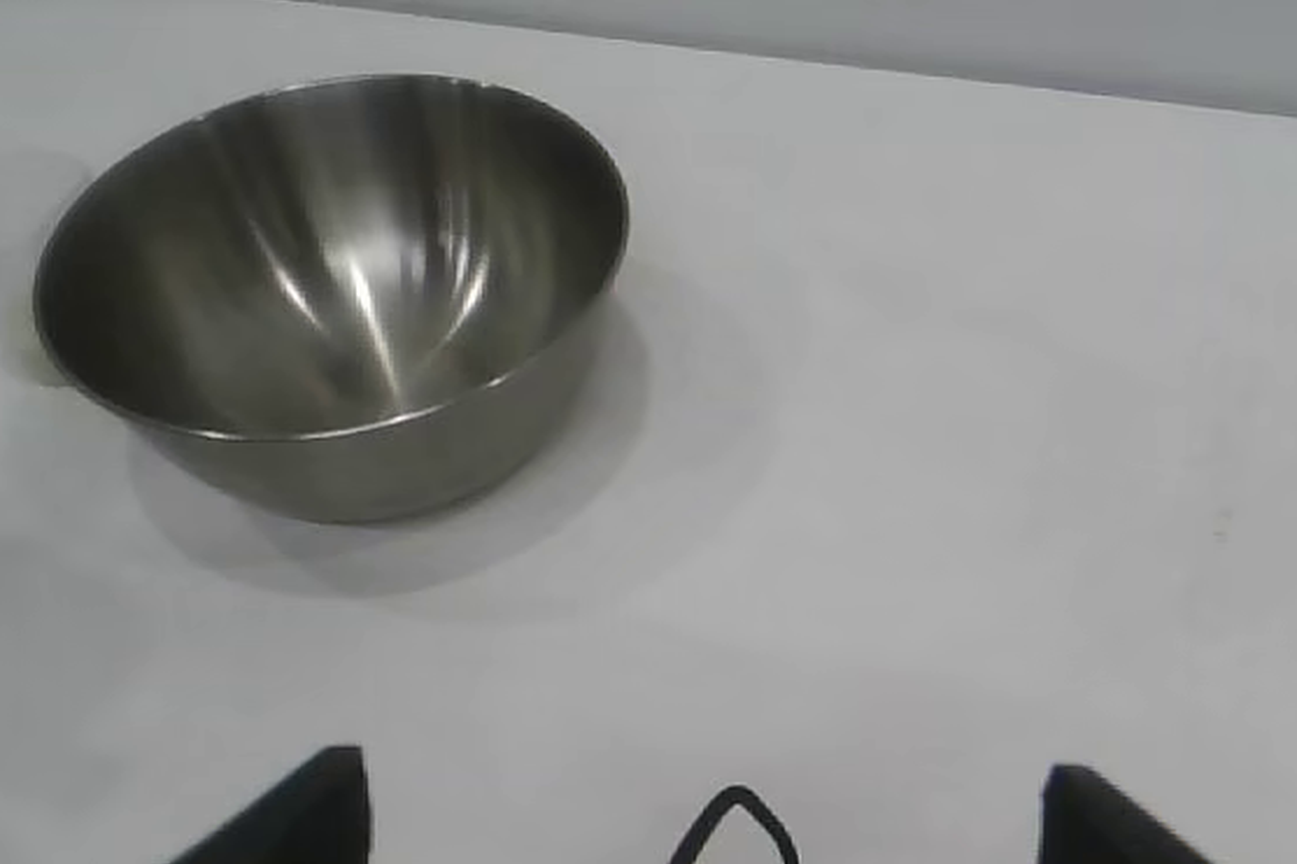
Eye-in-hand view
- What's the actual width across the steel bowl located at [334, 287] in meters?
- Around 0.202 meters
